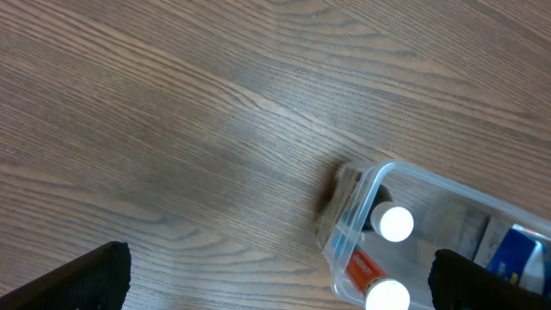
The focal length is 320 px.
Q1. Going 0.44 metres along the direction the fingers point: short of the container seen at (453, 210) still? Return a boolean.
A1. False

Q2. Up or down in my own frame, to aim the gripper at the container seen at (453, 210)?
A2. Shift down.

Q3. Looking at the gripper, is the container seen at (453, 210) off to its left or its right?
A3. The container seen at (453, 210)? right.

